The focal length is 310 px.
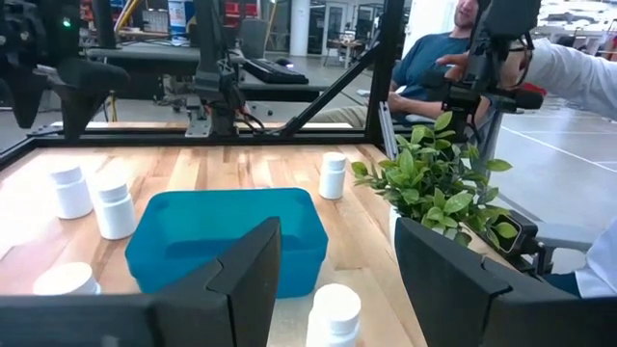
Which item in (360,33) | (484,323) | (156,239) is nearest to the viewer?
(484,323)

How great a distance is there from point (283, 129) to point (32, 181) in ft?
1.524

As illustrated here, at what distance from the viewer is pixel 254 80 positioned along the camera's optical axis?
3.705ft

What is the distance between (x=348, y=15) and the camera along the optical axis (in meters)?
3.480

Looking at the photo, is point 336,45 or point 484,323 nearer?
point 484,323

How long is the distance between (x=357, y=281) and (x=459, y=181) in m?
0.160

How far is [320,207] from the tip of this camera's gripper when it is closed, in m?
0.386

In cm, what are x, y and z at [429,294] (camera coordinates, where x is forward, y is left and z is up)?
(8.1, -3.1, -3.1)

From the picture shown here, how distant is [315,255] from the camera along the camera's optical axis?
30.2 cm

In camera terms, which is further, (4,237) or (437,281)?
(4,237)

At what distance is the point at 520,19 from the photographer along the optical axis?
0.395m

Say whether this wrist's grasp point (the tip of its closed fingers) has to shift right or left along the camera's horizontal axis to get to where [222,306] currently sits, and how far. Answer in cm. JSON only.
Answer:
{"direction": "left", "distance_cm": 2.6}

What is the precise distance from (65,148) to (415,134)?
0.667 m

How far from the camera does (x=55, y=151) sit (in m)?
0.602

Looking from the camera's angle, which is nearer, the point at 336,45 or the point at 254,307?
the point at 254,307

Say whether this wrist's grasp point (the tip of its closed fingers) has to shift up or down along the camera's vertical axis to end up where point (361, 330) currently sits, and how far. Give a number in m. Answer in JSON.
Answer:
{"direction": "down", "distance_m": 0.128}

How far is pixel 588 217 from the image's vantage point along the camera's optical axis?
188.4 centimetres

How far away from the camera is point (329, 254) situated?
39.4 cm

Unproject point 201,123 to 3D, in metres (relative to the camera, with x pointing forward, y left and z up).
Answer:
(0.728, 0.255, 0.124)

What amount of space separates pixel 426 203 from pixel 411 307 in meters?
0.111

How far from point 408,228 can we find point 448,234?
0.261m

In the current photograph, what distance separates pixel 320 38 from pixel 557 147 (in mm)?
2705

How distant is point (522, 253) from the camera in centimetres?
39.4

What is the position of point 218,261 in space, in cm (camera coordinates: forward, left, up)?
(7.2, 2.1, -2.0)

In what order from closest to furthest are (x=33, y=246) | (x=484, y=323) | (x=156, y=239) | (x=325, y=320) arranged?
(x=484, y=323) → (x=325, y=320) → (x=156, y=239) → (x=33, y=246)

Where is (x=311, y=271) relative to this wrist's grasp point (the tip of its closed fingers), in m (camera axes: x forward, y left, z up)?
(0.204, 0.009, -0.076)

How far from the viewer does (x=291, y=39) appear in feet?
11.553
